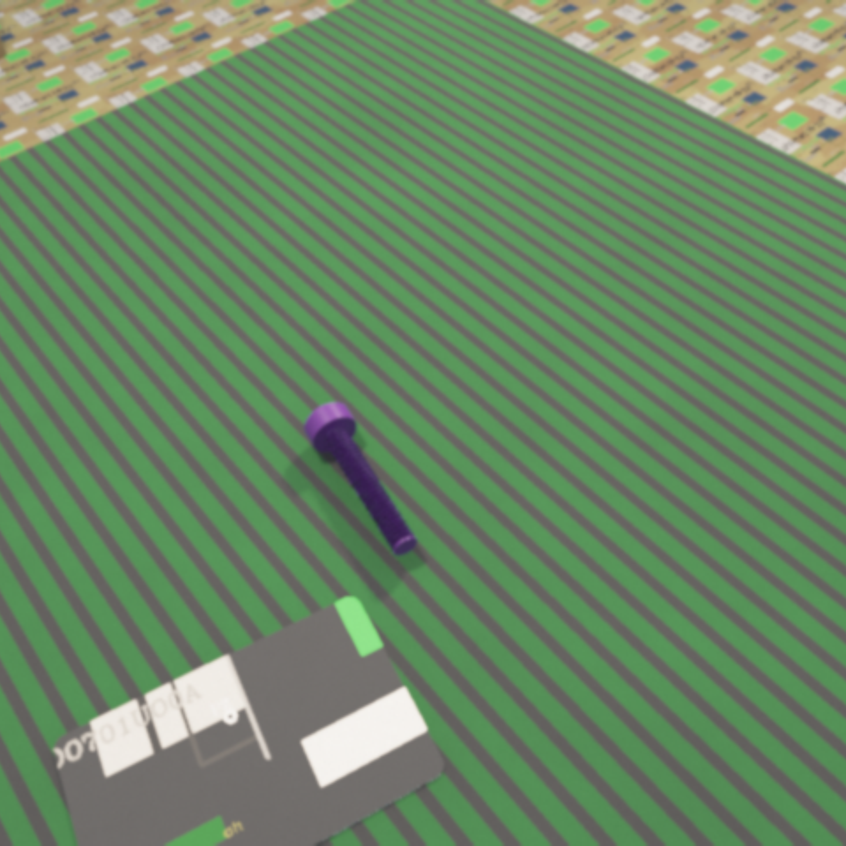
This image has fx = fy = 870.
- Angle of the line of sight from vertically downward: 38 deg
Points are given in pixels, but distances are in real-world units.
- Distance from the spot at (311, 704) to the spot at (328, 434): 8 centimetres
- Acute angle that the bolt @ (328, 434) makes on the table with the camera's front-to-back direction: 27 deg
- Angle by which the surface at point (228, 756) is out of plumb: 90 deg
